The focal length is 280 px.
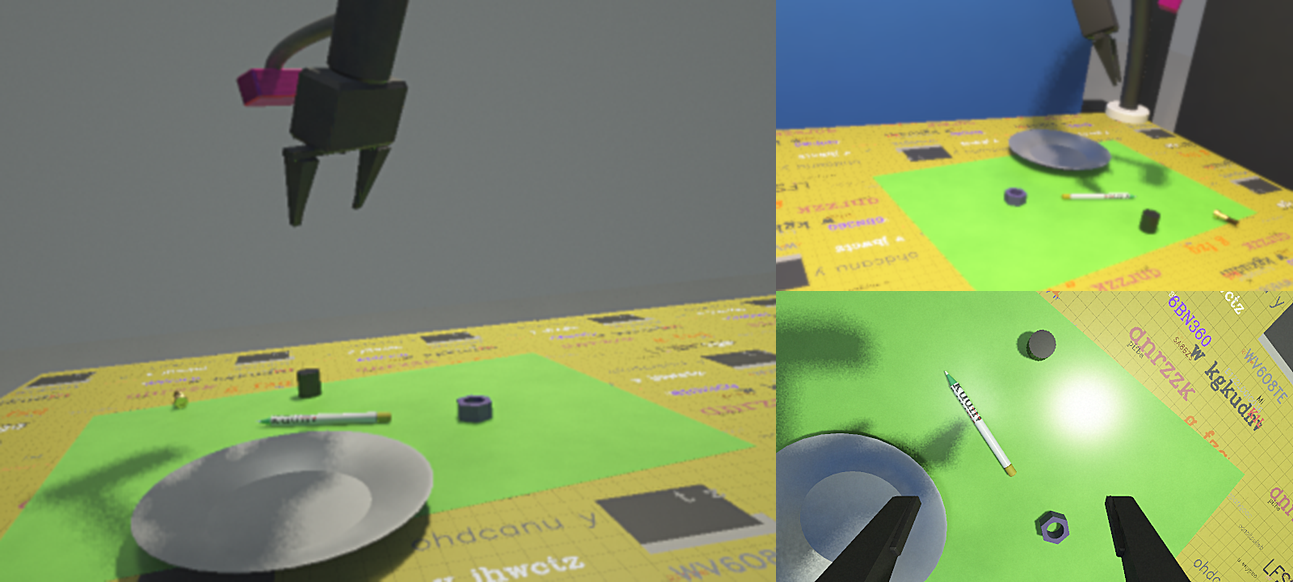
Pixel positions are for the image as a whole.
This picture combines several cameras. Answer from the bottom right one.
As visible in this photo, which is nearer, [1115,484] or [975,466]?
[975,466]

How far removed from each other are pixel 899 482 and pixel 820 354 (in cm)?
12.3

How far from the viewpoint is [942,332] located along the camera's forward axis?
0.781ft

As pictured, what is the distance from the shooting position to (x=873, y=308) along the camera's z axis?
22.9 cm

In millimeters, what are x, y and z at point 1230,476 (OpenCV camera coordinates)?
(207, 42, 295)

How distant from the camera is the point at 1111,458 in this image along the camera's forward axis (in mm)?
276

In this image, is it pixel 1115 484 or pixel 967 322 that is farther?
pixel 1115 484

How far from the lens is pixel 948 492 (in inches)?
10.30

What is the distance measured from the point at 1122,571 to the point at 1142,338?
239 millimetres

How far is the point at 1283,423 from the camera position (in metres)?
0.292

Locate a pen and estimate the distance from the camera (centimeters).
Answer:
(981, 425), 24.7 centimeters

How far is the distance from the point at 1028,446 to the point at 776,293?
236 millimetres

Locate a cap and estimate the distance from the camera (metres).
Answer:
(1041, 345), 0.227 metres

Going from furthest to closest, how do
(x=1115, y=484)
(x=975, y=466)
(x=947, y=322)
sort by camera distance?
1. (x=1115, y=484)
2. (x=975, y=466)
3. (x=947, y=322)

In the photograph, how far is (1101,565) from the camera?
0.294m

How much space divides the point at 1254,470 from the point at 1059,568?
0.232 meters

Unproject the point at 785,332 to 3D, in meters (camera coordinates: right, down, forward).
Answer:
(-0.200, -0.083, 0.224)

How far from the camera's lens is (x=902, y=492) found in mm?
251

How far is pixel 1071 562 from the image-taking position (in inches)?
11.40

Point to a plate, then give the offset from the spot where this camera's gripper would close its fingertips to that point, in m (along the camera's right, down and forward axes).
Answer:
(845, 500), offset (-0.161, 0.035, 0.151)

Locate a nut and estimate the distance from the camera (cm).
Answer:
(1057, 534), 27.5 cm
